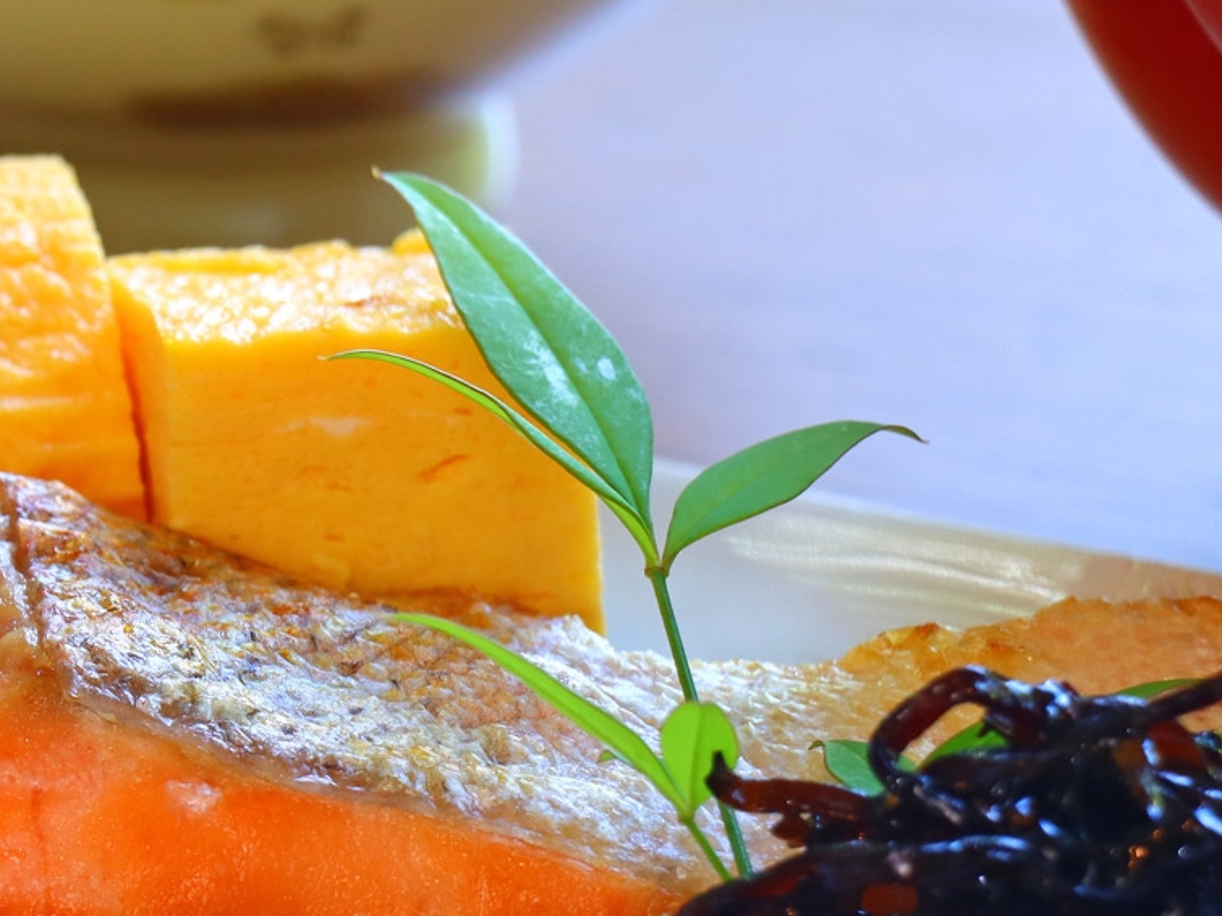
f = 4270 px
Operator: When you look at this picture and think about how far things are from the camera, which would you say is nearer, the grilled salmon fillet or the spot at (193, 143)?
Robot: The grilled salmon fillet
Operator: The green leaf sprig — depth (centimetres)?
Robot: 29.2 cm
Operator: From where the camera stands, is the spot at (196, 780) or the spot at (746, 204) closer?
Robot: The spot at (196, 780)
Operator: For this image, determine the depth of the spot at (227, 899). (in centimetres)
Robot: 28.6 cm
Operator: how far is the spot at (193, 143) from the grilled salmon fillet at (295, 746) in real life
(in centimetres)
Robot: 11.4 cm
